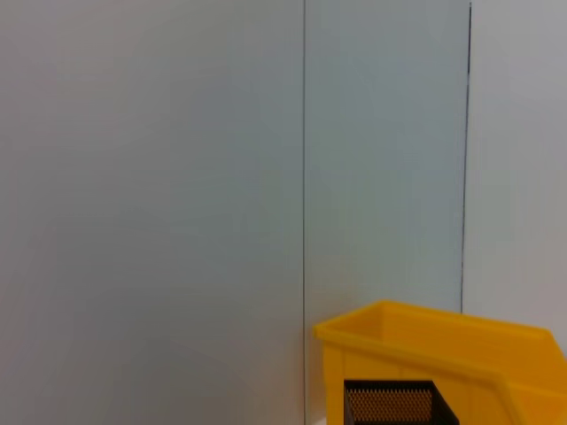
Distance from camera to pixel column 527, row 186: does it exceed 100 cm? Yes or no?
No.
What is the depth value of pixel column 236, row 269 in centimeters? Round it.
49 cm.
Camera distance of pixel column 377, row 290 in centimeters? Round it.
67 cm.
